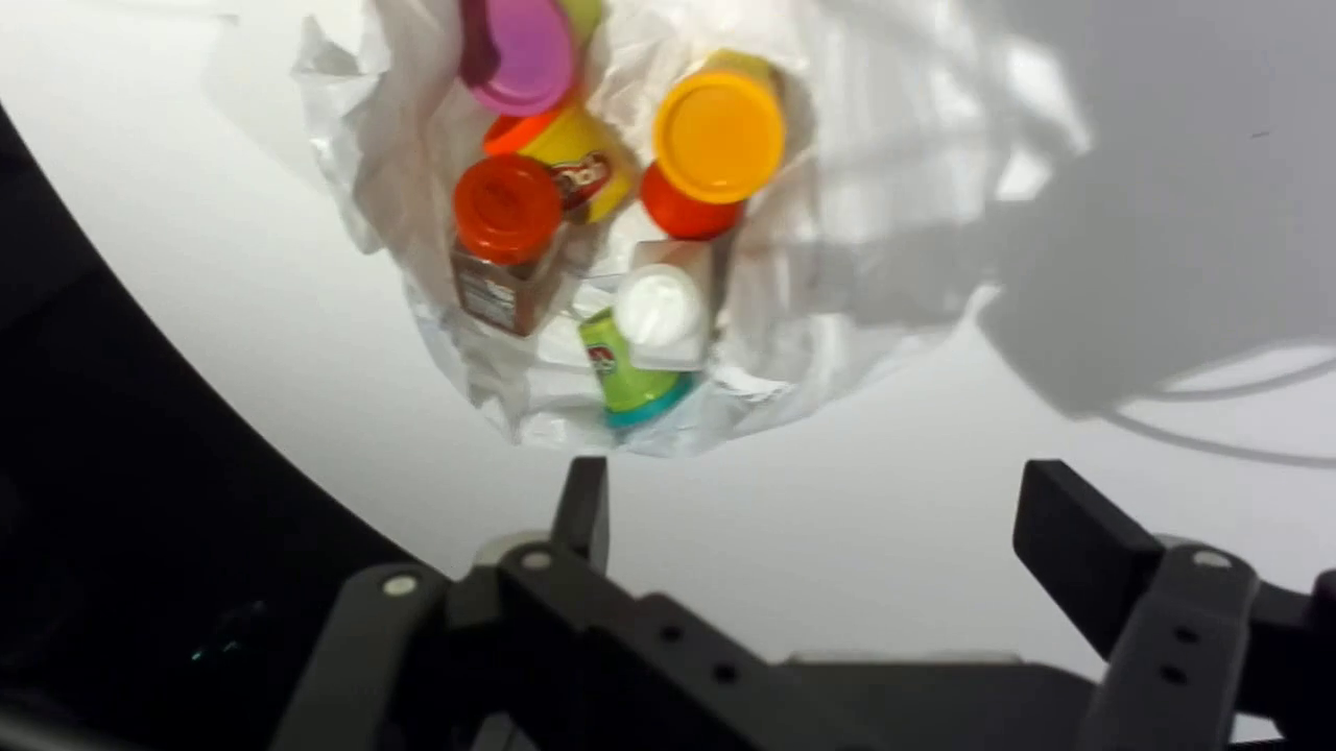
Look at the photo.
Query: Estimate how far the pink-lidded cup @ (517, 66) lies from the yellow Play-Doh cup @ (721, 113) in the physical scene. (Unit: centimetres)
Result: 8.1 centimetres
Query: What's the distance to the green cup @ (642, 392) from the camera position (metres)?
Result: 0.385 metres
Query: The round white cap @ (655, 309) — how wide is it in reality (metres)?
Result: 0.038 metres
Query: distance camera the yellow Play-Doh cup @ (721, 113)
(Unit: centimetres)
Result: 29.0 centimetres
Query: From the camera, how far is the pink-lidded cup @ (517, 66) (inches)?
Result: 11.6 inches
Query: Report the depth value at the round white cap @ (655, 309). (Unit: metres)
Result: 0.326 metres
